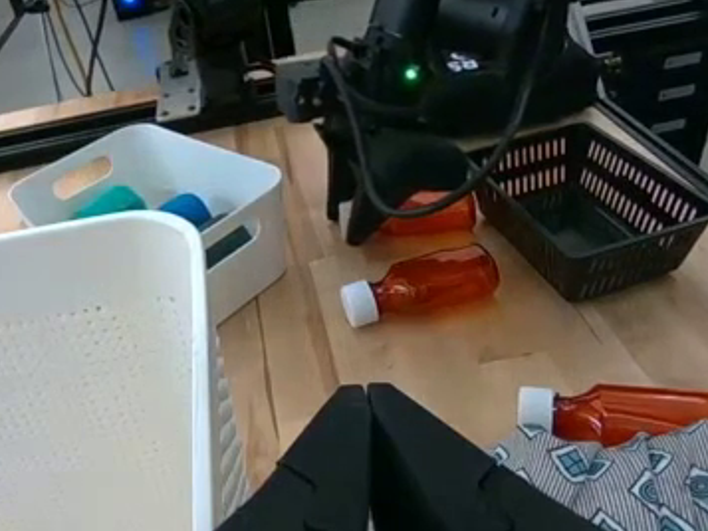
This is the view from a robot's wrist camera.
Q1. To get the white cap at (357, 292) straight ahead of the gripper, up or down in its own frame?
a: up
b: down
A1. b

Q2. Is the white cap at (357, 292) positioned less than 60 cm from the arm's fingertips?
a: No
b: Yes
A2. b

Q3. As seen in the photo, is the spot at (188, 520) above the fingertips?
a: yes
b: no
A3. b

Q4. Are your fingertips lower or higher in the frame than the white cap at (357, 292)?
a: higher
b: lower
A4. b

